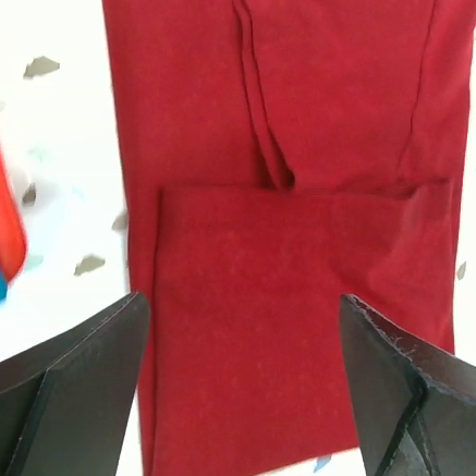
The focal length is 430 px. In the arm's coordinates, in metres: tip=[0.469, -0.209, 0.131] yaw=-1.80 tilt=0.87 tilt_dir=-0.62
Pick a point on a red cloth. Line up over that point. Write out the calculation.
Red cloth: at (293, 100)
Where the gripper would land: (169, 262)
Gap right in the image ≈ 0.080 m
Gap up in the image ≈ 0.103 m
Image right, in the arm's axes = (cos(yaw), sin(yaw)) = (cos(-1.80), sin(-1.80)) = (-0.227, -0.974)
Image up, in the arm's axes = (-sin(yaw), cos(yaw)) = (0.974, -0.227)
Move = gap right × image right + gap up × image up = 0.080 × (-0.227, -0.974) + 0.103 × (0.974, -0.227) = (0.082, -0.101) m
Target = tip + move = (0.469, -0.209) + (0.082, -0.101) = (0.551, -0.310) m
Length of the move = √(0.082² + (-0.101)²) = 0.130 m
Lined up before moving (within 0.02 m)? 0.130 ≥ 0.02, so no
